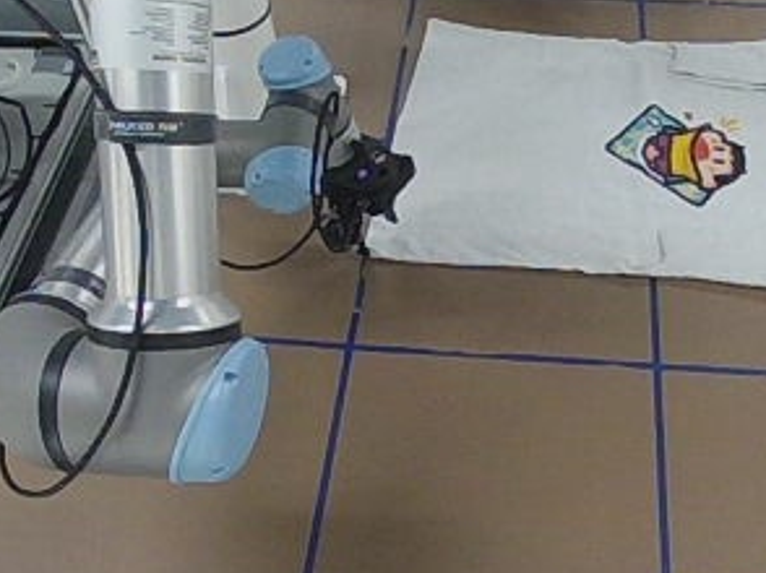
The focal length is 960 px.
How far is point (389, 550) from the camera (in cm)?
108.8
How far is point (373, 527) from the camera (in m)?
1.105
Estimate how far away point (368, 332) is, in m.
1.267
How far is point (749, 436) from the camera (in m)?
1.182
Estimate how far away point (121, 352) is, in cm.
70.9
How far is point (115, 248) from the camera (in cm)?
70.9
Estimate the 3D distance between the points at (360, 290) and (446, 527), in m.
0.376
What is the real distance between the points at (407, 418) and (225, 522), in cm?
25.0
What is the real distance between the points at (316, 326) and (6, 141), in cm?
174.8
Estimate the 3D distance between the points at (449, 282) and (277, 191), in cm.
34.4
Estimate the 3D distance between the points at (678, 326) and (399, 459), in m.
0.412
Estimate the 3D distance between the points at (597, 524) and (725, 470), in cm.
17.4
